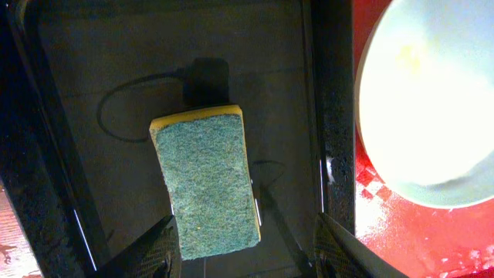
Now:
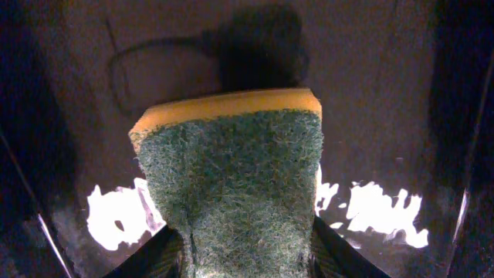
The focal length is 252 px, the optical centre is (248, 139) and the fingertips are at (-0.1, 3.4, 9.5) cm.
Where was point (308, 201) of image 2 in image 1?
[241, 158]
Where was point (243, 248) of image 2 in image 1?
[211, 185]
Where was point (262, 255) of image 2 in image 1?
[221, 190]
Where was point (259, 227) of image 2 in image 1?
[218, 174]
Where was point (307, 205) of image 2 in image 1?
[241, 159]
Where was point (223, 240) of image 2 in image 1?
[200, 183]
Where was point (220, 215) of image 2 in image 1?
[197, 168]
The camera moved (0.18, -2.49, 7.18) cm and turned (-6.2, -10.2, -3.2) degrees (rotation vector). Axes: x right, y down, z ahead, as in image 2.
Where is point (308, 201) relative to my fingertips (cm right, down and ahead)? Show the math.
Same point in image 1: (241, 158)
Lens distortion: small
Corrected for the turn = (241, 158) rotated by (6.2, 10.2, 3.2) degrees = (286, 132)
Shift in y = 132 - 201 = -69 px
Pixels from centre = 132 - 139 = -7 px
Depth = (focal length · move down - pixels from centre · move ahead) / shift = (252 · (-2.49) - (-7) · 7.18) / (-69) = (-627.48 - (-50.26)) / (-69) = -577.22 / (-69) = 8.4 cm
Right of the camera = (x - centre x) · depth / focal length = (308 - 248) · 8.4 / 252 = 2.0 cm
Down from the camera = (y - centre y) · depth / focal length = (201 - 139) · 8.4 / 252 = 2.1 cm
From the fingertips = (right, down, depth) - fingertips = (2.0, 2.1, 8.4) - (-0.1, 3.4, 9.5) = (2.1, -1.3, -1.1) cm
If I closed now, would that point be between the fingertips? maybe
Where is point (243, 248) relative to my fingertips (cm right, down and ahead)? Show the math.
Same point in image 1: (211, 185)
Lens distortion: small
Corrected for the turn = (211, 185) rotated by (6.2, 10.2, 3.2) degrees = (255, 156)
Shift in y = 156 - 248 = -92 px
Pixels from centre = 156 - 139 = 17 px
Depth = (focal length · move down - pixels from centre · move ahead) / shift = (252 · (-2.49) - 17 · 7.18) / (-92) = (-627.48 - 122.06) / (-92) = -749.54 / (-92) = 8.1 cm
Right of the camera = (x - centre x) · depth / focal length = (243 - 248) · 8.1 / 252 = -0.2 cm
Down from the camera = (y - centre y) · depth / focal length = (248 - 139) · 8.1 / 252 = 3.5 cm
From the fingertips = (right, down, depth) - fingertips = (-0.2, 3.5, 8.1) - (-0.1, 3.4, 9.5) = (-0.1, 0.1, -1.4) cm
If I closed now, would that point be between the fingertips? yes
